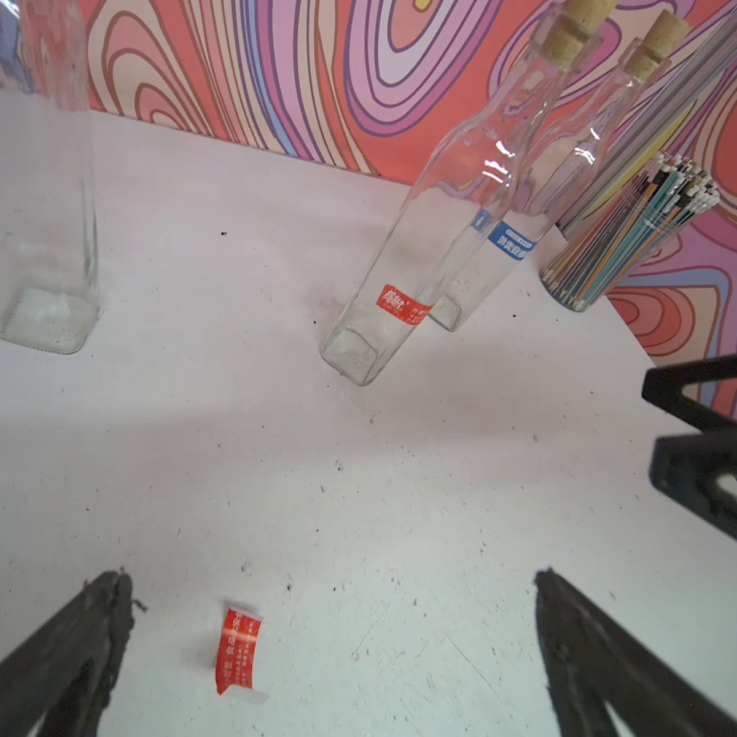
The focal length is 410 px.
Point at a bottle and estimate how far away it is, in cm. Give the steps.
Position in the image: (459, 195)
Opposite edges: (430, 157), (507, 205)
Span in the image = sqrt((507 - 430)^2 + (205 - 157)^2) = 91 px
True span ≈ 5.2 cm
Depth = focal length * true span / span in the image = 410 * 5.2 / 91 = 23.4 cm
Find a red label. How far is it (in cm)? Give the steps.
Position in the image: (397, 303)
Opposite edges: (381, 295), (424, 318)
Span in the image = sqrt((424 - 381)^2 + (318 - 295)^2) = 49 px
True span ≈ 3.4 cm
Depth = focal length * true span / span in the image = 410 * 3.4 / 49 = 28.4 cm
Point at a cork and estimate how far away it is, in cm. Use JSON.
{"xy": [667, 34], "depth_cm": 27.0}
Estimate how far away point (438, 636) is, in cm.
27.3
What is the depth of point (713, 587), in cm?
39.6
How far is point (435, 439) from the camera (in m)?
0.36
